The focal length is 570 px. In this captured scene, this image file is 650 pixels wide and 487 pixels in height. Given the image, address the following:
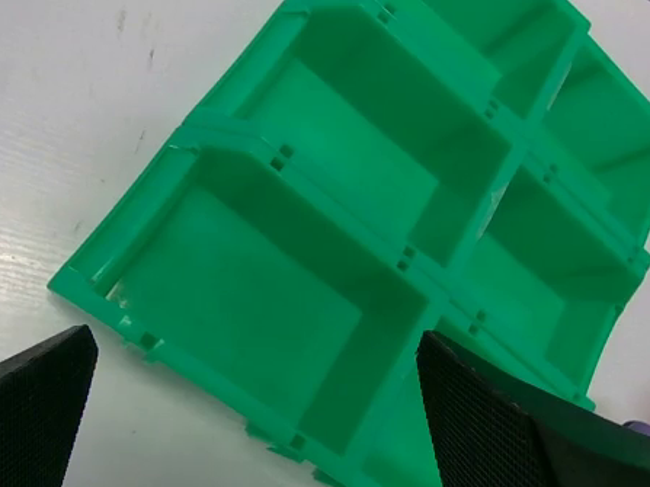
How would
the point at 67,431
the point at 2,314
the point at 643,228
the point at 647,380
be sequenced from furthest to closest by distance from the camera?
the point at 647,380
the point at 643,228
the point at 2,314
the point at 67,431

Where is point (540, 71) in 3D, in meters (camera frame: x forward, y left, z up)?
(0.418, -0.150, 0.120)

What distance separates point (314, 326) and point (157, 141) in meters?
0.15

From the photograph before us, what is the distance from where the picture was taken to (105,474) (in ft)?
0.99

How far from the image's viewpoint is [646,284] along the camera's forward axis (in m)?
0.54

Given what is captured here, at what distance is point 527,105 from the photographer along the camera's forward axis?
39.5 centimetres

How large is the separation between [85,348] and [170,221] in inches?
8.17

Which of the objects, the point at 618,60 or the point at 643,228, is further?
the point at 618,60

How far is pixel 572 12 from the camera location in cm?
42.1

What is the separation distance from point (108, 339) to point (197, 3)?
0.748ft

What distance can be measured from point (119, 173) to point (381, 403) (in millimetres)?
202

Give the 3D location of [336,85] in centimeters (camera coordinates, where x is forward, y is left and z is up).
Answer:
(40.6, -0.7, 11.1)

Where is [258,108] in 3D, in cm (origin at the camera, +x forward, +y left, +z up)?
(38.2, 4.5, 9.0)

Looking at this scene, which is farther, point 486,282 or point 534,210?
point 486,282

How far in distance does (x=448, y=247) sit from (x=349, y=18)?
0.496 feet

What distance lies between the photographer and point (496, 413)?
0.324ft

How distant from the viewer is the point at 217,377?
26.4cm

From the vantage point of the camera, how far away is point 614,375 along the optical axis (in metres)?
0.50

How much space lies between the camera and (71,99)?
1.089ft

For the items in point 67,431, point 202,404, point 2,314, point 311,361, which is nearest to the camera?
point 67,431

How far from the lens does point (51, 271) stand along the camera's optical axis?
12.18 inches

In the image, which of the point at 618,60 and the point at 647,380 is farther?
the point at 618,60

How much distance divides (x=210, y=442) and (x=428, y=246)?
18.3 centimetres
